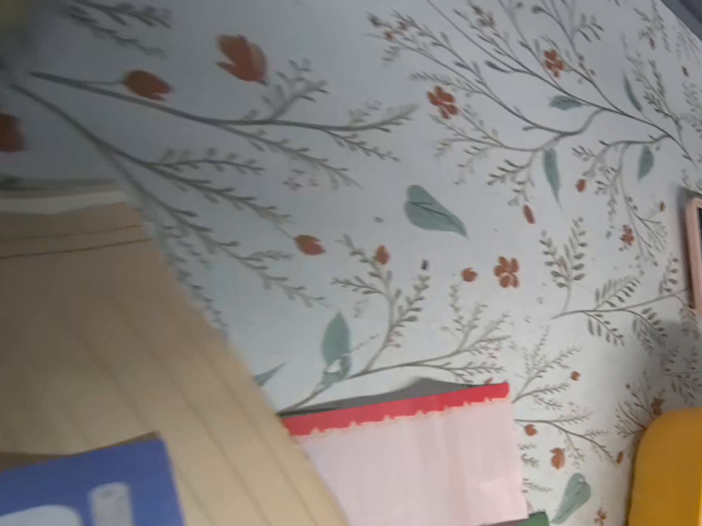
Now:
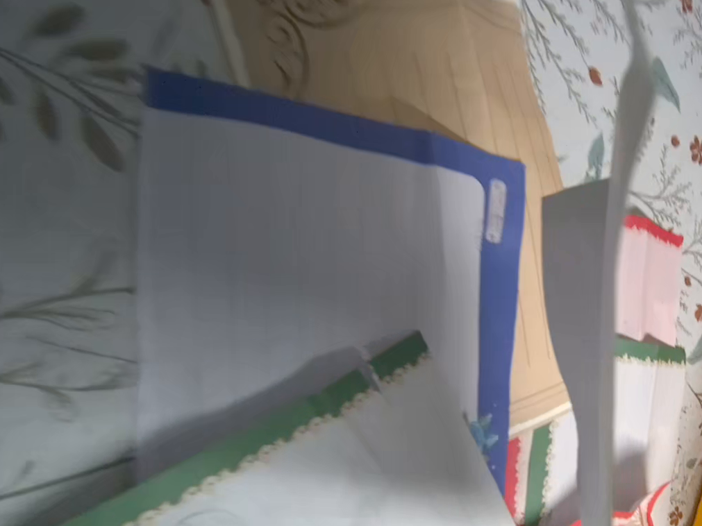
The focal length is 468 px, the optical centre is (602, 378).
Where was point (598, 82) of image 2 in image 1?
[316, 250]
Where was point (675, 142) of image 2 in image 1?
[469, 276]
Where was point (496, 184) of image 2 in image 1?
[103, 492]
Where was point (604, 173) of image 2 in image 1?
[356, 361]
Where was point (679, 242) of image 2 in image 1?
[504, 392]
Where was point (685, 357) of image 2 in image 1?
[548, 520]
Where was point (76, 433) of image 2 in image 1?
out of view
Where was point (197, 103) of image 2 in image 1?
out of view
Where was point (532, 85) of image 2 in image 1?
[185, 299]
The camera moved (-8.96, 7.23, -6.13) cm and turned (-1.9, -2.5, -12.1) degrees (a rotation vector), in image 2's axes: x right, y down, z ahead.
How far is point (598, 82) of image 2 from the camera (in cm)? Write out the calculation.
Match in image 1: (316, 250)
Lens distortion: small, but non-square pixels can throw off triangulation
Depth ≈ 24.8 cm
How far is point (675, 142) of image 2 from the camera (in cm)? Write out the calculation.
Match in image 1: (469, 276)
Lens distortion: small, but non-square pixels can throw off triangulation
Depth ≈ 29.3 cm
